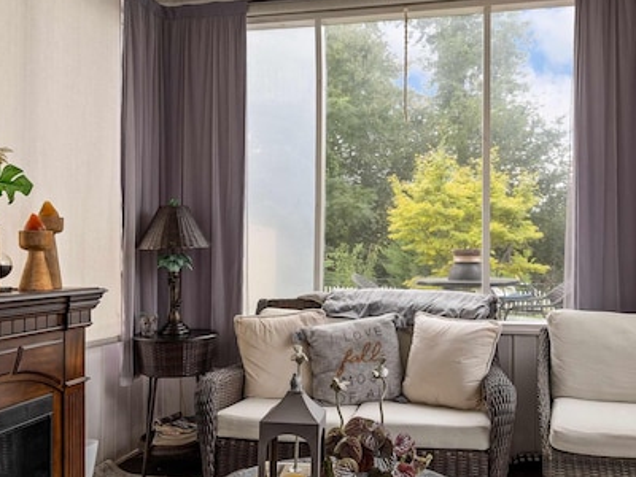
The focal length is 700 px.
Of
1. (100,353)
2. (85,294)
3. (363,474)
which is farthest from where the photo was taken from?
(100,353)

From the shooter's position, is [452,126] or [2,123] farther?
[452,126]

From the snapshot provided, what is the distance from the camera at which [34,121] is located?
10.3 ft

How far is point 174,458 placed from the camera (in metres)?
3.93

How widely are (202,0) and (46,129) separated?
1505 mm

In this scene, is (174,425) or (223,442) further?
(174,425)

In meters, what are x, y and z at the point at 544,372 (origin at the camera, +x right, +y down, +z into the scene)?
(1.03, 0.61, 3.23)

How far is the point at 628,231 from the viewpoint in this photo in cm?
362

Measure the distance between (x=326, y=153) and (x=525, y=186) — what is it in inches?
45.6

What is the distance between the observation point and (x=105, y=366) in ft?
12.2

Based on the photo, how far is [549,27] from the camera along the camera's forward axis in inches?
154

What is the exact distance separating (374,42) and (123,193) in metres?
1.70

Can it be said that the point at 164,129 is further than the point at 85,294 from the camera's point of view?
Yes

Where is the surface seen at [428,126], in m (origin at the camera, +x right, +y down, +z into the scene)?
(0.63, -0.64, 4.04)

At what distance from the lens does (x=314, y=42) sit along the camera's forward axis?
13.8 feet

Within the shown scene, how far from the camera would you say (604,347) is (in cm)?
326

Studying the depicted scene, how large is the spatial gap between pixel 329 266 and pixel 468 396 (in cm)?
135

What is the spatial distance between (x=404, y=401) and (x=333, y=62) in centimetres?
206

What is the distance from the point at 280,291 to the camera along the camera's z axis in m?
4.28

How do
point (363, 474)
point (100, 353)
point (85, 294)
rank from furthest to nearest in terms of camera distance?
point (100, 353) → point (85, 294) → point (363, 474)

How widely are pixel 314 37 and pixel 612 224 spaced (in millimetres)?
1999

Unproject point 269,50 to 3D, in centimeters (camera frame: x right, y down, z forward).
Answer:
(-30, -115, 429)

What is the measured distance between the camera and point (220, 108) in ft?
13.6
